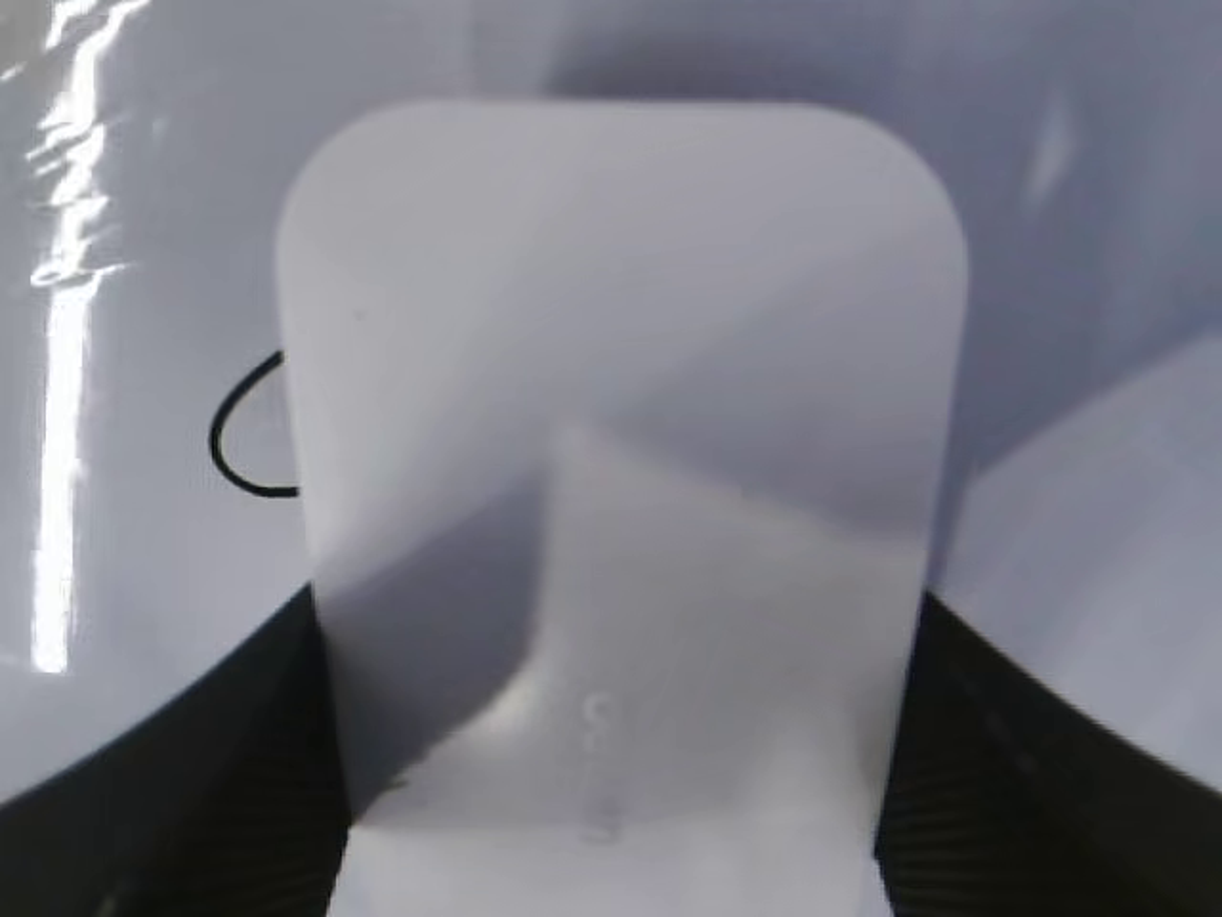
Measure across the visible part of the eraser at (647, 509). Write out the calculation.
True size ≈ 6.1 cm
Edge pixels: (304, 509), (932, 509)
Size in the image = 932 − 304 = 628 px
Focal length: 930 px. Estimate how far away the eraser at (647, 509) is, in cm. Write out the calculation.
Depth = focal length × true size ÷ size in the image = 930 × 6.1 ÷ 628 = 9.0 cm
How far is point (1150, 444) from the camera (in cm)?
15.1
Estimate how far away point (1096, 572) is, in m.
0.163
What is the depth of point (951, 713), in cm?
8.8
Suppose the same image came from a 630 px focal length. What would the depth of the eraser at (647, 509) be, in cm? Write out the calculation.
Depth = focal length × true size ÷ size in the image = 630 × 6.1 ÷ 628 = 6.1 cm
